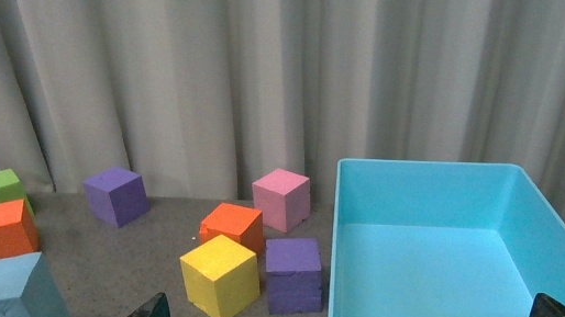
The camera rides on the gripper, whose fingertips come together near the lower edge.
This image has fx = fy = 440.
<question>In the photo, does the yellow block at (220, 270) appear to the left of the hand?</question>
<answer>Yes.</answer>
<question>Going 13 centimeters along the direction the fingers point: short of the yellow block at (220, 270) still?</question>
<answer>Yes.</answer>
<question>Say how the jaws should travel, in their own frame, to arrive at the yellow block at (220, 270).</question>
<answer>Left: 9.6 centimeters, down: 21.2 centimeters, forward: 28.1 centimeters.</answer>
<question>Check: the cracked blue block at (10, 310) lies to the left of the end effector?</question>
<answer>Yes.</answer>
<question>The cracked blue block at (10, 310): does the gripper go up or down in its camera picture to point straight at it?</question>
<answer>Down.</answer>
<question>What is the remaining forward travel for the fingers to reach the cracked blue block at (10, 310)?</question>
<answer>18.3 centimeters.</answer>
